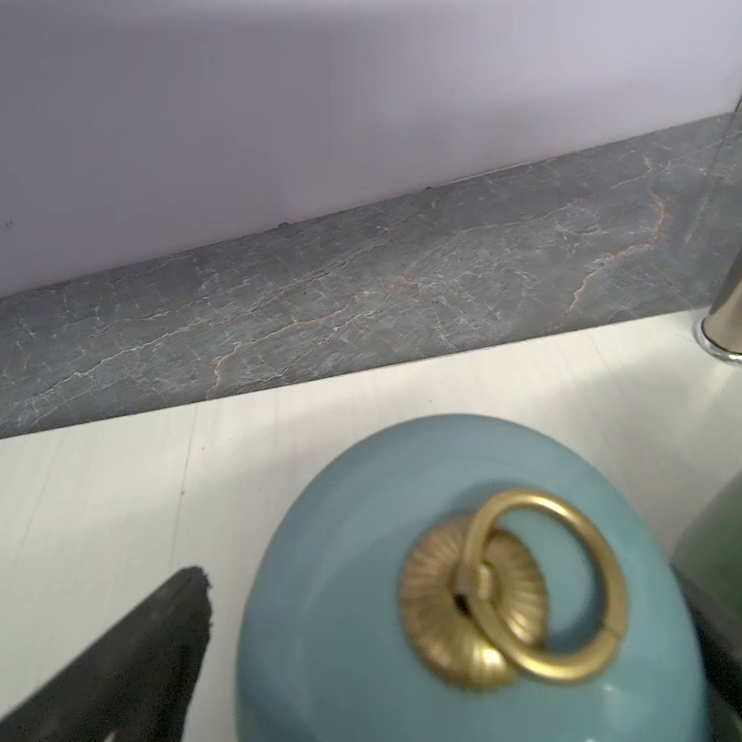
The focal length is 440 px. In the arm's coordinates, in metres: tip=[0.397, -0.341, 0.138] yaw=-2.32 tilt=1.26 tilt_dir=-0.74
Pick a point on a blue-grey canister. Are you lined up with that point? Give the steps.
Blue-grey canister: at (461, 568)
Spot straight below the gripper: (416, 591)
Offset right in the picture ~ 0.007 m
Offset up in the picture ~ -0.009 m (measured in the arm's xy plane; from this camera angle, the point appears above the landing spot)
Picture right, in the arm's axes = (cos(yaw), sin(yaw)) = (cos(-2.32), sin(-2.32)) = (-0.681, -0.732)
Picture up, in the arm's axes = (-sin(yaw), cos(yaw)) = (0.732, -0.681)
Move = offset right * picture right + offset up * picture up = 0.007 * (-0.681, -0.732) + (-0.009) * (0.732, -0.681) = (-0.011, 0.001) m
Target = tip + move = (0.397, -0.341) + (-0.011, 0.001) = (0.386, -0.340) m
Distance to move = sqrt((-0.011)**2 + 0.001**2) = 0.011 m
Lined up (within 0.02 m)? 0.011 < 0.02, so yes
